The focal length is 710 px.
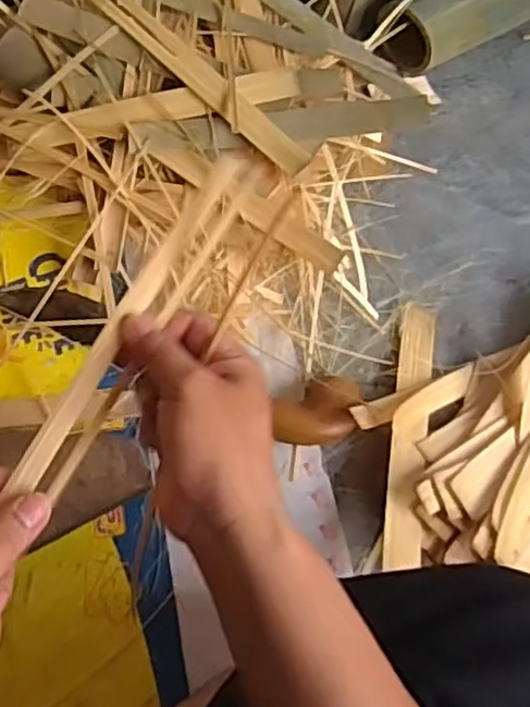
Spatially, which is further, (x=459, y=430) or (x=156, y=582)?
(x=459, y=430)

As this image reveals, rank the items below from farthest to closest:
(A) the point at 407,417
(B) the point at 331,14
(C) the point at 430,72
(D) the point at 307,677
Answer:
(C) the point at 430,72 → (B) the point at 331,14 → (A) the point at 407,417 → (D) the point at 307,677

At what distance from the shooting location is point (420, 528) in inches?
23.35

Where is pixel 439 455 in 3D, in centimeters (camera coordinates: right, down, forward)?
(13.5, 7.6, 62.6)

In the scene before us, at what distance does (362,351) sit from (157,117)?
283 millimetres

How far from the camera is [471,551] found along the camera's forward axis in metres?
0.589

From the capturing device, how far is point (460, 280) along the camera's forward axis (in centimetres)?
72.1

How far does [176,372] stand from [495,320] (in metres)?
0.427

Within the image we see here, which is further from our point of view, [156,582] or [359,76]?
[359,76]

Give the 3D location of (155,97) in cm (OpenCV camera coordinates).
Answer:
(-10.1, -23.7, 61.9)

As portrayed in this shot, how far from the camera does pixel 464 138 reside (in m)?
0.781

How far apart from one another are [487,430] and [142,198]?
1.159ft

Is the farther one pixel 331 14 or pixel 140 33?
pixel 331 14

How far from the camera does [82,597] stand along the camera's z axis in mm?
561

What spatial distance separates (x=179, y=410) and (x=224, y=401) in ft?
0.079

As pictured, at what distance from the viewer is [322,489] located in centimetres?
61.7

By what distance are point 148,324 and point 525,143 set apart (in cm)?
55.6

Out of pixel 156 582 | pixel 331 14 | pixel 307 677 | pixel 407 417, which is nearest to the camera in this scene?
pixel 307 677

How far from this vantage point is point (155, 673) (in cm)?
55.2

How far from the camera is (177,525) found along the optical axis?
0.389 meters

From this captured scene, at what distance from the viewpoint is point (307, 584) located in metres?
0.367

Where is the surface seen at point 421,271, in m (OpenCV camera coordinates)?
(0.147, -0.084, 0.712)

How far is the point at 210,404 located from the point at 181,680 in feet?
0.911
